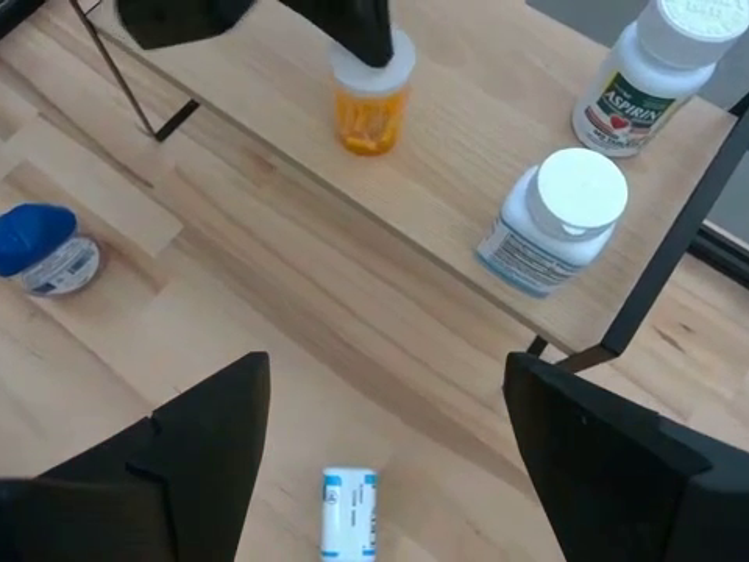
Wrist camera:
Question: Move the end effector until it points at the white bottle at pixel (659, 64) — how far in each direction, sideways and vertical? No need to be exact. Use a full sentence.
Answer: In the plane normal to the approach direction, the tool must move to align with the white bottle at pixel (659, 64) by 14 cm right and 7 cm up.

Question: Looking down the gripper's axis, how far ahead of the tips is the white bottle at pixel (659, 64)? No need to be exact. Use a full sentence.
Answer: The approach-axis offset between the TCP and the white bottle at pixel (659, 64) is 18 cm.

